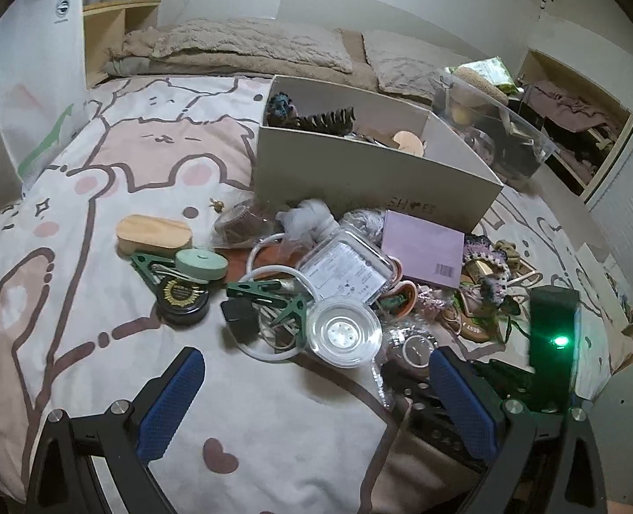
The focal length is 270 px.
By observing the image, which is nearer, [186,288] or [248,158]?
[186,288]

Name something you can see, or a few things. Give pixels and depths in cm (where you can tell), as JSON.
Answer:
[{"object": "roll", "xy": [418, 349], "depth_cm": 20.8}, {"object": "black tin", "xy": [183, 301], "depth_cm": 20.3}, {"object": "white paper bag", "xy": [32, 86]}, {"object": "wooden oval lid", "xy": [155, 235], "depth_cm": 23.1}, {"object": "clear bin", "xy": [492, 125]}, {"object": "mint round tin", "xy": [201, 266], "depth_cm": 21.5}]

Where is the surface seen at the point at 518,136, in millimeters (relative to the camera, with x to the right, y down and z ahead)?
(540, -332, 517)

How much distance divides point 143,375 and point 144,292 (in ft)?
0.261

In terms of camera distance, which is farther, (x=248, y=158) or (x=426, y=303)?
(x=248, y=158)

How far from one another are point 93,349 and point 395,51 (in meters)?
1.228

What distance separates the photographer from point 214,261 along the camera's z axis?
0.766ft

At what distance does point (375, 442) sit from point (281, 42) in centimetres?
103.5

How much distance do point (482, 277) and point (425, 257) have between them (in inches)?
4.00

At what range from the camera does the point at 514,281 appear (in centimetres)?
26.1

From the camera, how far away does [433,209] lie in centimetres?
31.1

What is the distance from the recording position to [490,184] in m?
0.281

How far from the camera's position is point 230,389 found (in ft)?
0.590

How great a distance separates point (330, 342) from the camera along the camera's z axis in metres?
0.184

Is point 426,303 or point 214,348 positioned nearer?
point 214,348

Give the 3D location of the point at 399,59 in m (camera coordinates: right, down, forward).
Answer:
(0.321, -0.772, 0.802)

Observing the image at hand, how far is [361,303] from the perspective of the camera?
208 mm

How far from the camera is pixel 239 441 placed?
0.153 metres
